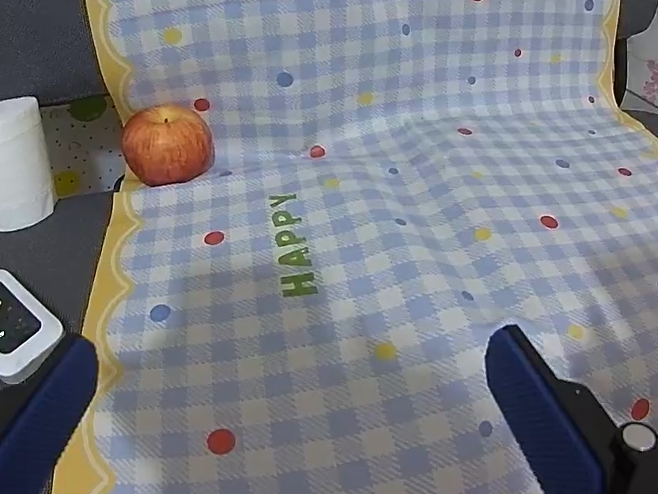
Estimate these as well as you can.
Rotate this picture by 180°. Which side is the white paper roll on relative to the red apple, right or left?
right
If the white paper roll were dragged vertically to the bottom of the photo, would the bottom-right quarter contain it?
no
